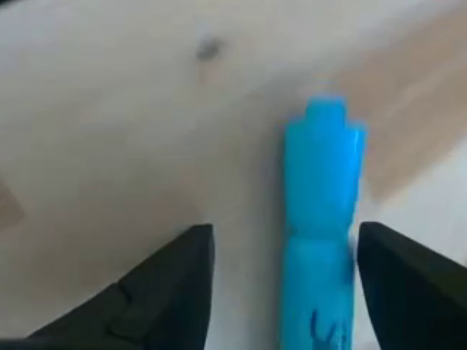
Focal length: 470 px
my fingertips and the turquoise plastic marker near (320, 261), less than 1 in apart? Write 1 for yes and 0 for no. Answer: 1
